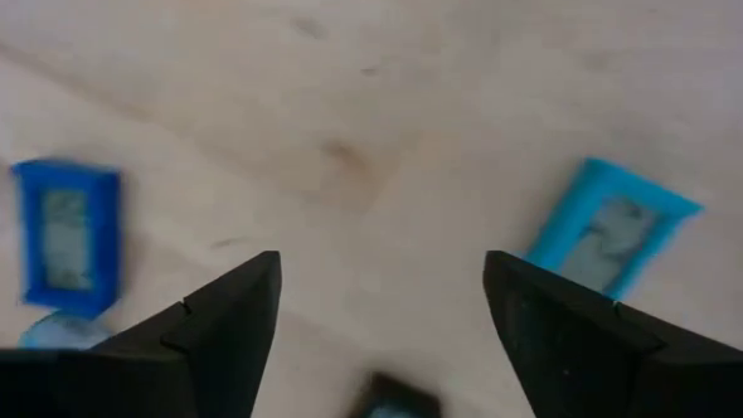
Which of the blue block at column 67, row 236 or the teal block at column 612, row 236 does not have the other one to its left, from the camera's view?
The blue block
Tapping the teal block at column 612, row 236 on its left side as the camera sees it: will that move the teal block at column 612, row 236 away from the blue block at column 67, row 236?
Yes
